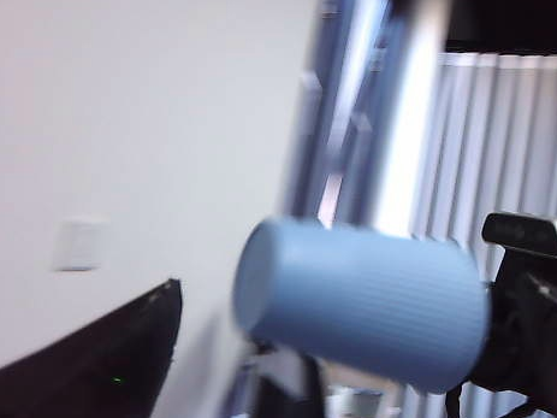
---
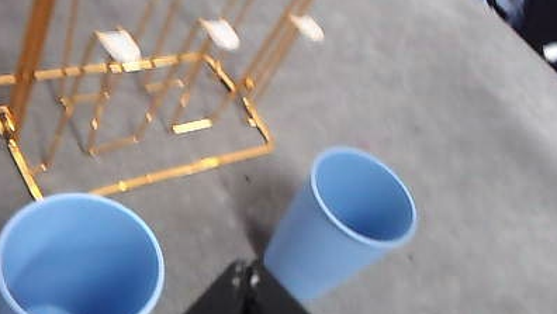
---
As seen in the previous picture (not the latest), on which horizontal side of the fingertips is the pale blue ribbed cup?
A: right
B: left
A
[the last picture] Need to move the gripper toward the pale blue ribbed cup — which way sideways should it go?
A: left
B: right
A
